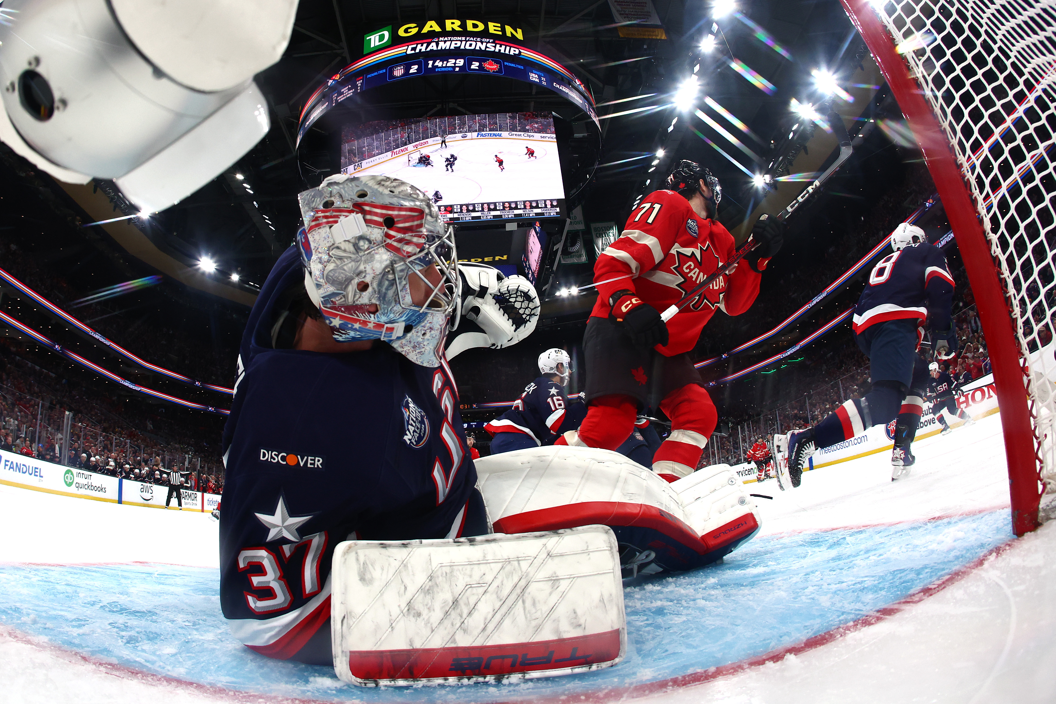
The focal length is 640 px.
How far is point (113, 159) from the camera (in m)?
0.659
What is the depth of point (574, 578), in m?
0.822
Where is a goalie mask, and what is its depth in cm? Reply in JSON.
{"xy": [379, 263], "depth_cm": 96.4}
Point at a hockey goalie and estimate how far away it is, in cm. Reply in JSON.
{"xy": [410, 483], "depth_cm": 100.4}
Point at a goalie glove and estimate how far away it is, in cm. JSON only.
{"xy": [491, 309], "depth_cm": 132.7}
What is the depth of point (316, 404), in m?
0.960
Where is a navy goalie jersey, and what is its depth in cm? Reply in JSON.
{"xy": [327, 473], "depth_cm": 93.5}
